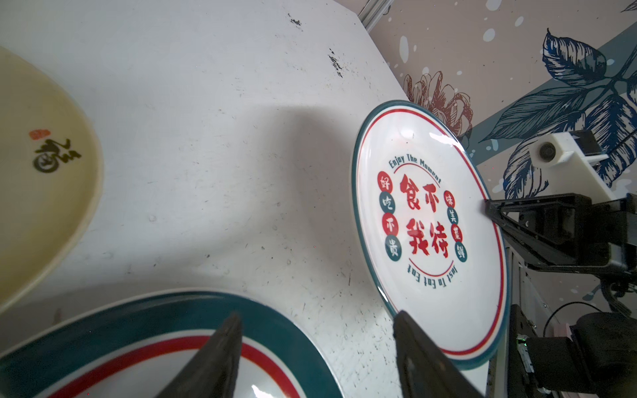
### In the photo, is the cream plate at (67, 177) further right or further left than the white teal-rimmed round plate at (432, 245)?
Left

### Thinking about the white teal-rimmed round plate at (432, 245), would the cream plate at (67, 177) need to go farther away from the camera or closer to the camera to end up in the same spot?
Farther

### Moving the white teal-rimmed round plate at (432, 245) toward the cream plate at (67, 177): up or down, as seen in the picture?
Up

